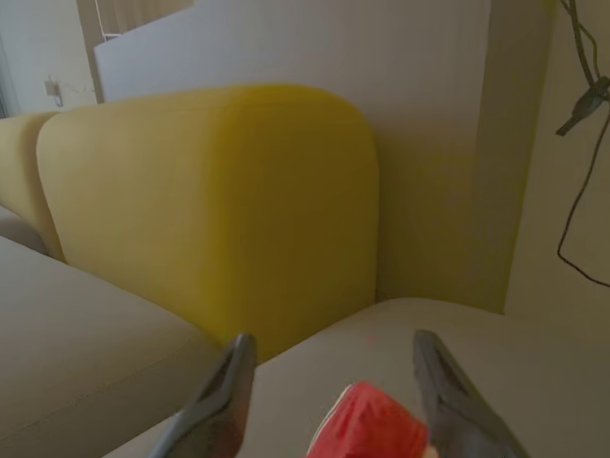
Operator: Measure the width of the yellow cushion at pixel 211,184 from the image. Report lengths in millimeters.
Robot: I'd say 389 mm.
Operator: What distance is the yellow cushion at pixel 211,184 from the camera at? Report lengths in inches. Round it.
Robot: Roughly 22 in from the viewpoint.
